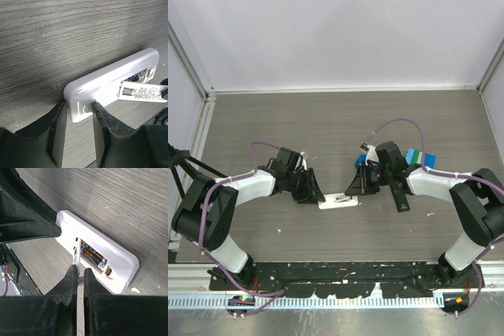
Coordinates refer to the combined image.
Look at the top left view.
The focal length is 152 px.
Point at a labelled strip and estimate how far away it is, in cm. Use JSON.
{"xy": [141, 93], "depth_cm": 16.2}
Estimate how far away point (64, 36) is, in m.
0.115
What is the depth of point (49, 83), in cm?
13.0
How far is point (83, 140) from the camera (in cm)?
22.4
